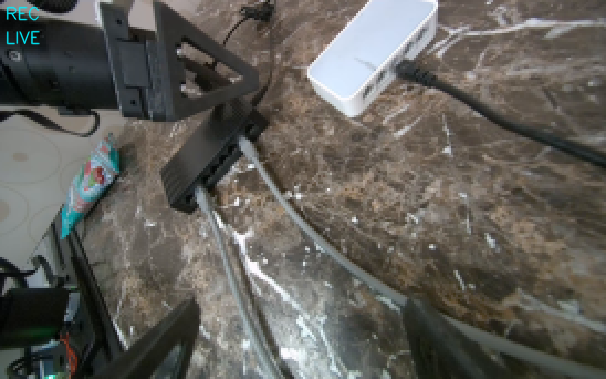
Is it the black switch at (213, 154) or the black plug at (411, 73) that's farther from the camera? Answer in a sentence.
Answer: For the black switch at (213, 154) versus the black plug at (411, 73), the deeper object is the black switch.
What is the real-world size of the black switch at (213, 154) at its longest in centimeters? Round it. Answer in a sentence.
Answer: The overall length of the black switch at (213, 154) works out to 14 centimeters.
